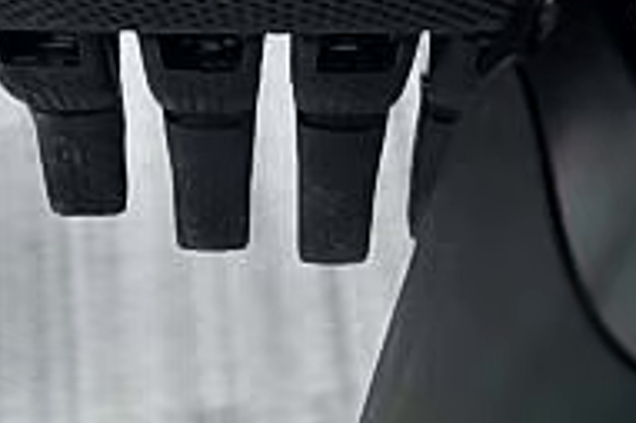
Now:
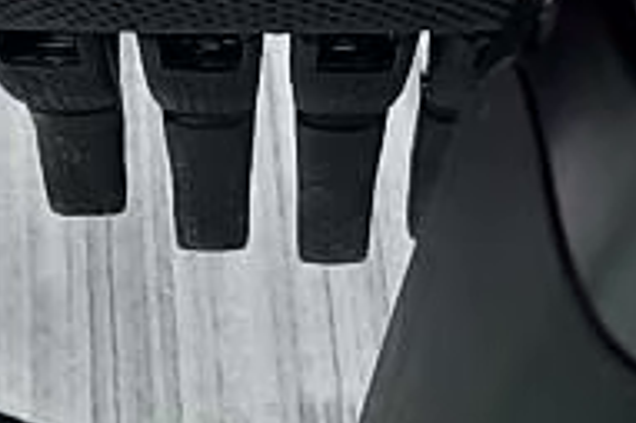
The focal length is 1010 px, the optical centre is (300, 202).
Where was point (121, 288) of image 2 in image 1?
[25, 296]
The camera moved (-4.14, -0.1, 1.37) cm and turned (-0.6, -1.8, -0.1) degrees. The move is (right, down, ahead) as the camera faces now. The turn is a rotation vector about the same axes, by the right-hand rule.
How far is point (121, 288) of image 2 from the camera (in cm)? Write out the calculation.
Match in image 1: (25, 296)
Lens distortion: small
Corrected for the turn = (25, 296) rotated by (0.6, 1.8, 0.1) degrees = (59, 284)
Disparity in x = 59 - 121 = -62 px
Pixels from centre = 59 - 300 = -241 px
Depth = (focal length * move right - pixels from centre * move ahead) / disparity = (1010 * (-4.14) - (-241) * 1.37) / (-62) = (-4181.4 - (-330.17)) / (-62) = -3851.23 / (-62) = 62.1 cm
